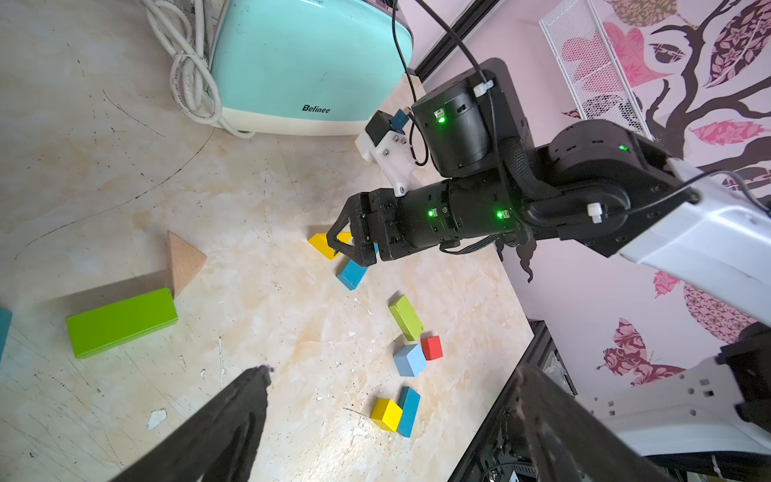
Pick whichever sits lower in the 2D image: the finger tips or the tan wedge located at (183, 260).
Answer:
the finger tips
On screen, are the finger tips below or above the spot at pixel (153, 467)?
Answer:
above
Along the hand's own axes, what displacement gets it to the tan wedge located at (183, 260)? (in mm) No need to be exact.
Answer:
189 millimetres left, 46 millimetres down, 148 millimetres forward
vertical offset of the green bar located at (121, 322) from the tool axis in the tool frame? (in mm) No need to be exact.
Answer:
66 millimetres down
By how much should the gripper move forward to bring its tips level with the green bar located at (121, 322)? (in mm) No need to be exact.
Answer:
94 millimetres
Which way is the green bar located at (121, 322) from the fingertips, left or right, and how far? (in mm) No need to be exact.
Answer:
208 millimetres left
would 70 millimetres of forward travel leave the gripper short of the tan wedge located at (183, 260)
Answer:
yes
